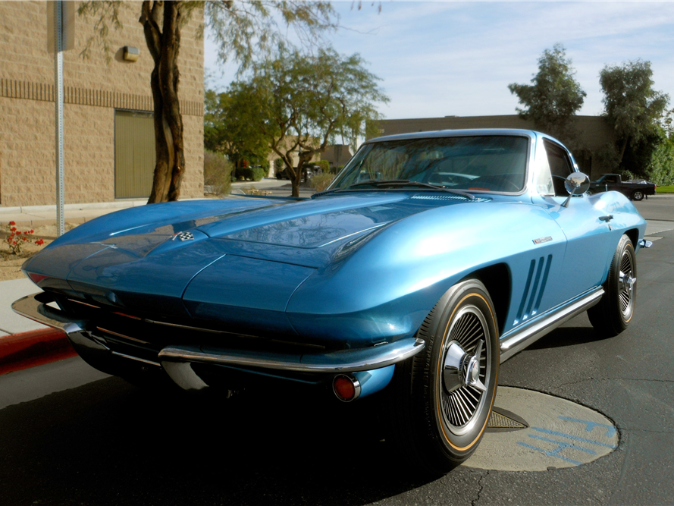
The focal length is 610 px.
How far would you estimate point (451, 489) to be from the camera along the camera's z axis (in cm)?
249

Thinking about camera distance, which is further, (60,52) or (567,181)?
(60,52)

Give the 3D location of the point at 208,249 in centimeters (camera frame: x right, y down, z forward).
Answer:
(-54, -2, 254)

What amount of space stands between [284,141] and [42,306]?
2259cm

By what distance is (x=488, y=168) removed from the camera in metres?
3.81

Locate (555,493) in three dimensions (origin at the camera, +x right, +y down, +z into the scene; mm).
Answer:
(882, 971, 2476)

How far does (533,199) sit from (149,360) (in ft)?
7.86

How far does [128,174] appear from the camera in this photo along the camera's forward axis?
1434 centimetres

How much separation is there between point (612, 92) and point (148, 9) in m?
40.4

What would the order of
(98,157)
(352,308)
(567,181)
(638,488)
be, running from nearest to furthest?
1. (352,308)
2. (638,488)
3. (567,181)
4. (98,157)

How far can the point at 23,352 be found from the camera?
4301 millimetres

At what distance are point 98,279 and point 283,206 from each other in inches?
48.8

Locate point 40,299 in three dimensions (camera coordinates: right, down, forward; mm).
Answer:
(-1461, 228, 2972)

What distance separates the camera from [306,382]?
209 centimetres

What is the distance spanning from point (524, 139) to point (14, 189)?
37.3 ft

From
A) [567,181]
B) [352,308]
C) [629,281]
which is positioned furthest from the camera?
[629,281]

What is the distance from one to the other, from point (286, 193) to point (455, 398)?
25.5 metres

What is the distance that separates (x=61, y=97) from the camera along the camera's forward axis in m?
6.84

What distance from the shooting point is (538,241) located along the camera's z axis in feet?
10.4

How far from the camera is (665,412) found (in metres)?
3.38

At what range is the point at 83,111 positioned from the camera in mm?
13161

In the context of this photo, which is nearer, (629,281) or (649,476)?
(649,476)
